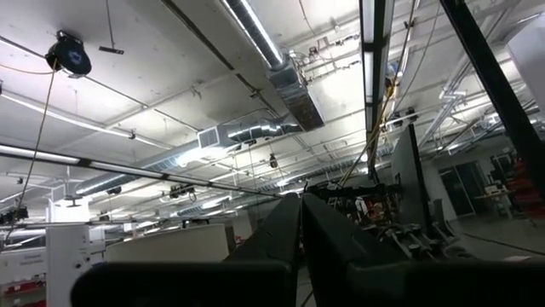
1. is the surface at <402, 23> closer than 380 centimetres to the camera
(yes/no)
Yes
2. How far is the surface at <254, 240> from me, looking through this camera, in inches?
2.6 inches
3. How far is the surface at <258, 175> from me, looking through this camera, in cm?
544.3 centimetres
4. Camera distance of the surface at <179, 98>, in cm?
320.2 centimetres
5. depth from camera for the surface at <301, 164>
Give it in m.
5.486 metres
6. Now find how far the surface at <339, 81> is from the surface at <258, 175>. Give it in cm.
261.1 centimetres
